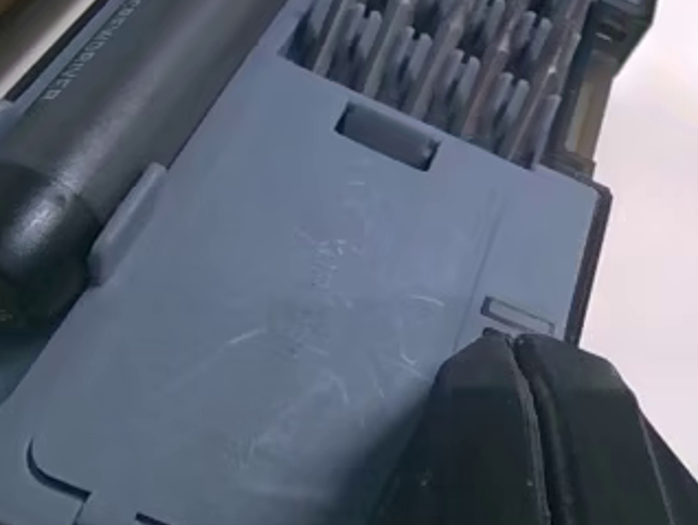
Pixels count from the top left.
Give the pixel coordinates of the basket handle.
No basket handle in view, so I can't say.
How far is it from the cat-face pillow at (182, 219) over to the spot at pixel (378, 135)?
No cat-face pillow in view, so I can't say.
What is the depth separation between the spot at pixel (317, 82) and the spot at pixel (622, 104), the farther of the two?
0.044 m.
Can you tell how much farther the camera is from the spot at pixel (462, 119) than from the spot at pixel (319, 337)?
0.028 m.
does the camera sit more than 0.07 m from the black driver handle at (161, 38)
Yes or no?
Yes.
